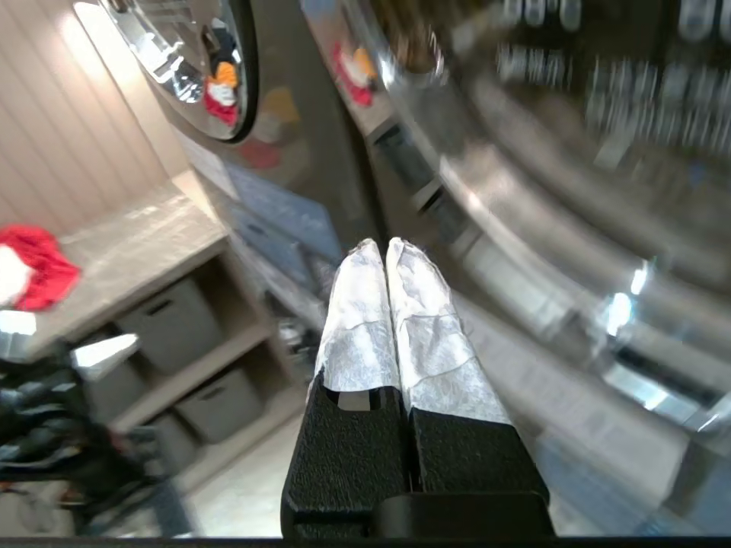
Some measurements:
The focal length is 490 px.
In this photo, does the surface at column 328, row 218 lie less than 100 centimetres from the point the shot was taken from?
yes
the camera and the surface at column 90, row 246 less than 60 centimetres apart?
no
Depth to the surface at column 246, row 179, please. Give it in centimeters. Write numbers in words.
seventy-seven centimetres
